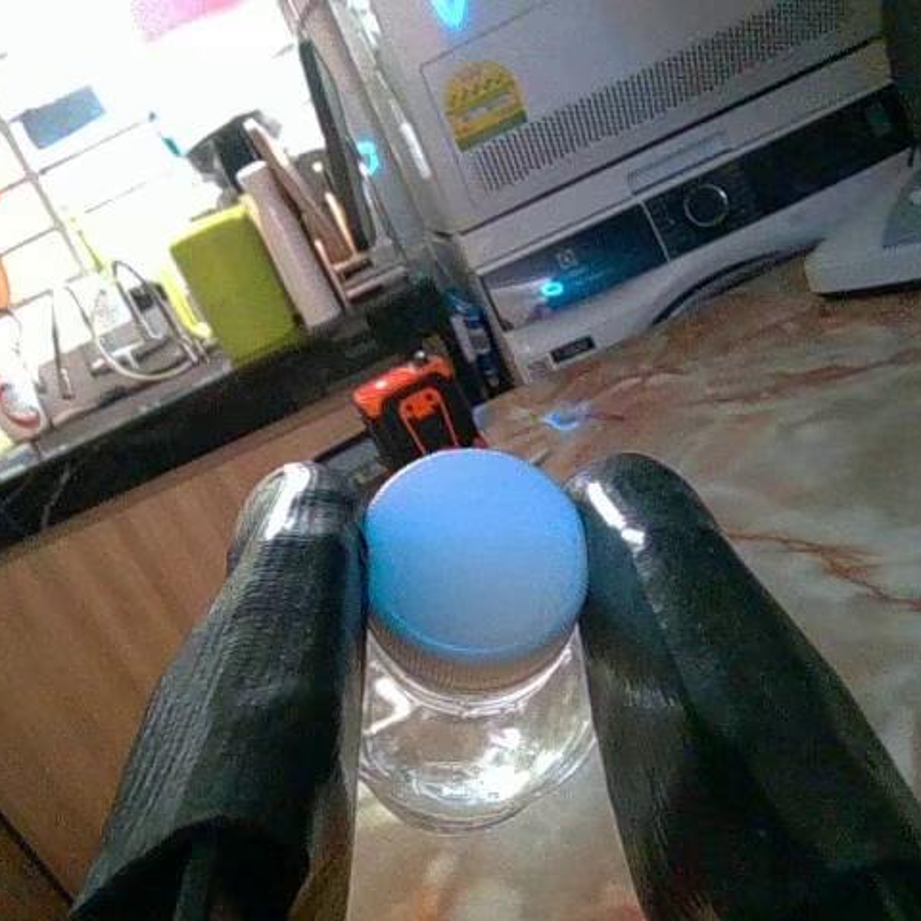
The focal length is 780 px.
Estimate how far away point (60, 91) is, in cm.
132.9
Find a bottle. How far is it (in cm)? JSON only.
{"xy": [515, 545], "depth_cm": 9.3}
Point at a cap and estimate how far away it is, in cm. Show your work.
Pixel: (476, 542)
Edges: (469, 449), (485, 688)
Apparent size = √((485 - 469)² + (688 - 449)²) = 240 px
Physical size ≈ 3.0 cm
Distance from the camera = focal length × physical size / apparent size = 780 × 3.0 / 240 = 9.8 cm
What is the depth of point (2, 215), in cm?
138.7
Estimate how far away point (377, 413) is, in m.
0.63
